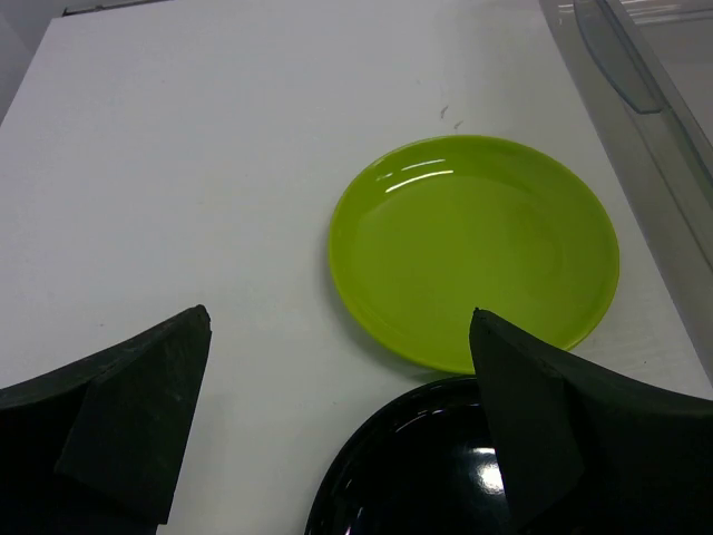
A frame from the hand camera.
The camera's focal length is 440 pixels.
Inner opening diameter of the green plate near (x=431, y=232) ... 142 millimetres
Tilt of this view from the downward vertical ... 32°
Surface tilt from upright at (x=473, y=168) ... 63°
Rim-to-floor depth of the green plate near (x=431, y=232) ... 13 millimetres
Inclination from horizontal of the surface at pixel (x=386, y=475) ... 20°
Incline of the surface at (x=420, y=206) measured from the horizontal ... 1°
